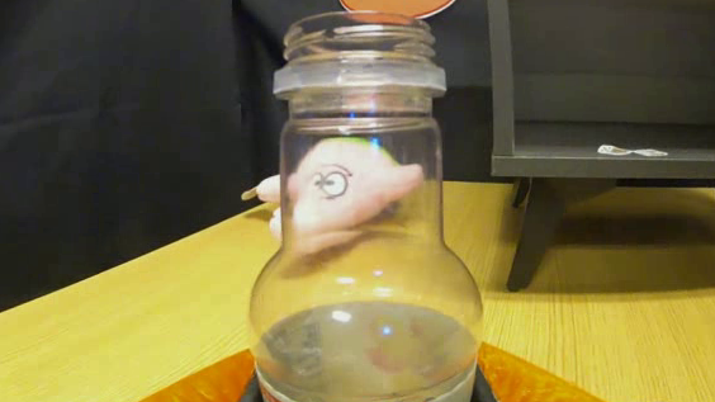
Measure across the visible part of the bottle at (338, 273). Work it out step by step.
Physical size ≈ 5.5 cm
Edge pixels: (260, 273), (470, 273)
Size in the image = 470 - 260 = 210 px
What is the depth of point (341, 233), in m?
0.095
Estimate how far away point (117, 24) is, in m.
0.607
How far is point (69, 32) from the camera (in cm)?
53.1
